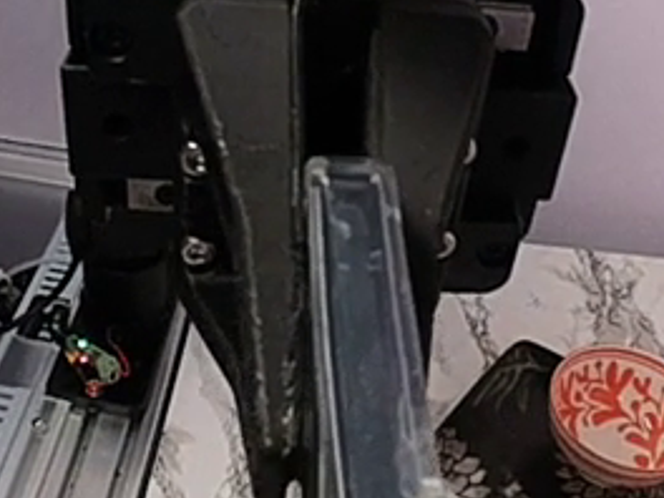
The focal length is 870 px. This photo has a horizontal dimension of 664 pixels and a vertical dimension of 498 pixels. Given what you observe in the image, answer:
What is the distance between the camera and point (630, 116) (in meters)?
0.783

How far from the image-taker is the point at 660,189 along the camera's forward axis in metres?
0.829

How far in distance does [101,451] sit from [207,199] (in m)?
0.432

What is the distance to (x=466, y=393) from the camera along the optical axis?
0.598 metres

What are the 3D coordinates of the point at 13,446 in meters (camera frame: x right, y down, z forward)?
(-0.203, 0.133, 0.531)

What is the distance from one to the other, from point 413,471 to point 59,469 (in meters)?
0.497

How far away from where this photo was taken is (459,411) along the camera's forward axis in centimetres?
58.5

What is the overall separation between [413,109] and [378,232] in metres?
0.037

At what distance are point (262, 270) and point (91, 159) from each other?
0.069 metres

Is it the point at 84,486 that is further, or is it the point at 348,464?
the point at 84,486

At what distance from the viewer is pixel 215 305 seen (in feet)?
0.509

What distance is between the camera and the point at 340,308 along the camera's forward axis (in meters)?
0.093

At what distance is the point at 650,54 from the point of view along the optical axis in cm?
74.6

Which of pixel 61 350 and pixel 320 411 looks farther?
pixel 61 350

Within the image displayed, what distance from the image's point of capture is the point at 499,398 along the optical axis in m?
0.608

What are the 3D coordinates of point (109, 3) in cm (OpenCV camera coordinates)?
(-3.8, -4.1, 14.1)

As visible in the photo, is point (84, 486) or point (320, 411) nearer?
point (320, 411)
